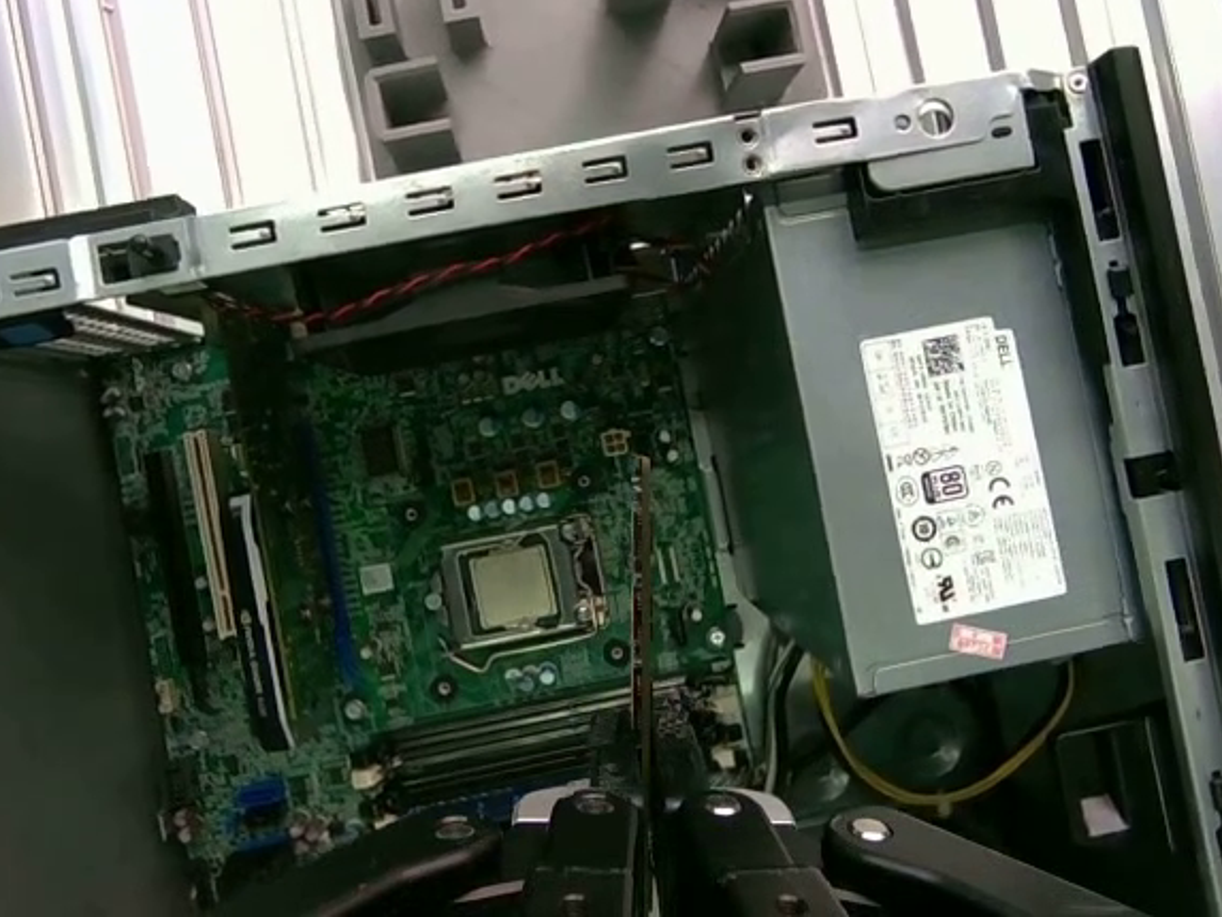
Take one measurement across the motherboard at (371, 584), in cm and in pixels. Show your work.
Actual size ~ 24.2 cm
Edges: (148, 630), (708, 516)
Size in the image = sqrt((708 - 148)**2 + (630 - 516)**2) = 571 px
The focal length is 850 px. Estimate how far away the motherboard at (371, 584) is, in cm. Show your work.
Depth = focal length * actual size / size in the image = 850 * 24.2 / 571 = 36.0 cm
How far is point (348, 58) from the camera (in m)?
0.376
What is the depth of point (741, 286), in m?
0.266
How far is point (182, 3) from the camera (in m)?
0.374
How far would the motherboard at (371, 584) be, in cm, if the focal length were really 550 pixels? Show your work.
Depth = focal length * actual size / size in the image = 550 * 24.2 / 571 = 23.3 cm
